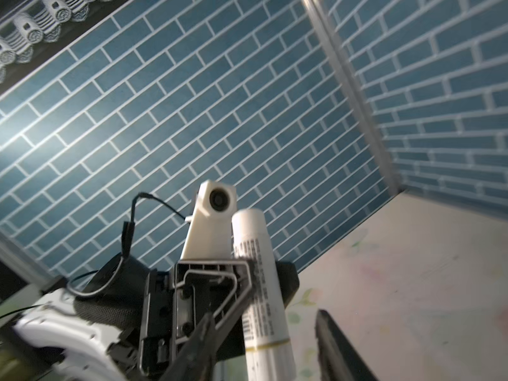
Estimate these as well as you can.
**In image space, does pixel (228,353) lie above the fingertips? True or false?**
false

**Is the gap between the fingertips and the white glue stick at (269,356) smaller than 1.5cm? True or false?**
false

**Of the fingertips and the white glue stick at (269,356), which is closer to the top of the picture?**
the fingertips

